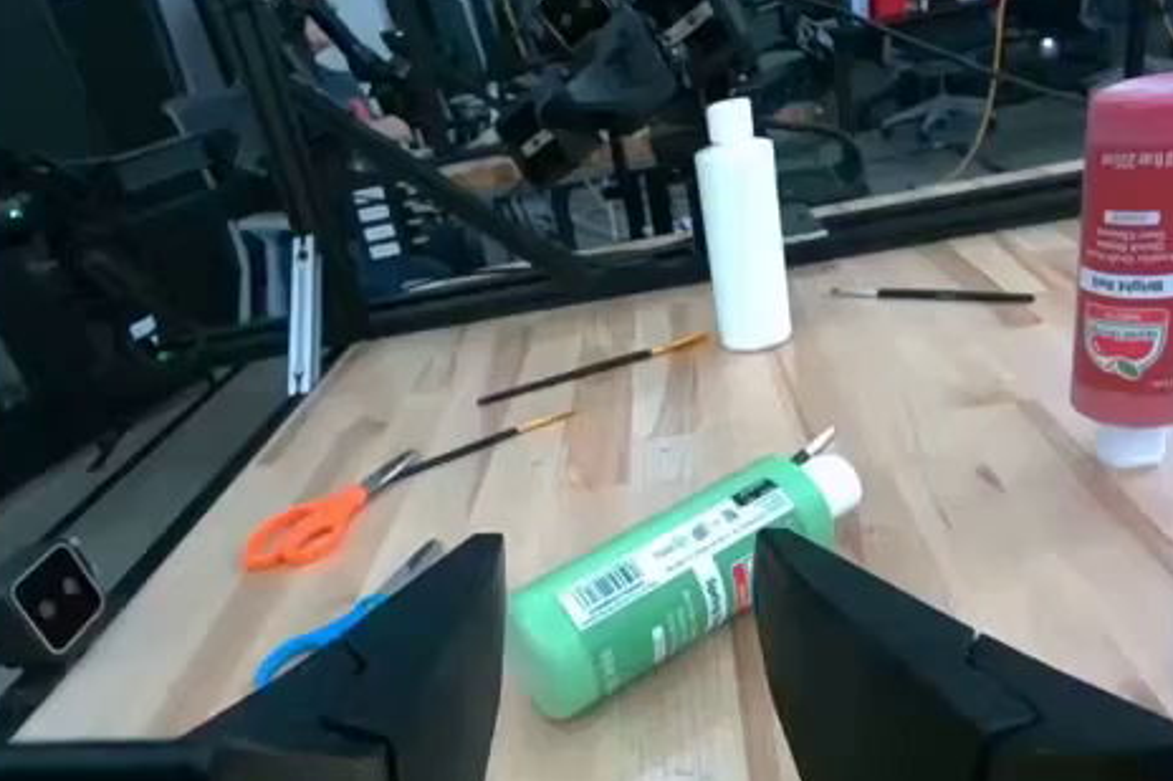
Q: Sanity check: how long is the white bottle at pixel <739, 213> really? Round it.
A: about 0.16 m
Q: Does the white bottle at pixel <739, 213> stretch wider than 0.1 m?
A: no
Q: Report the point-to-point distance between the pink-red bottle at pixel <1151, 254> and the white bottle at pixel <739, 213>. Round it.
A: about 0.26 m
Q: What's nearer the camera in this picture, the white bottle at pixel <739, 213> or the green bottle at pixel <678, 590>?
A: the green bottle
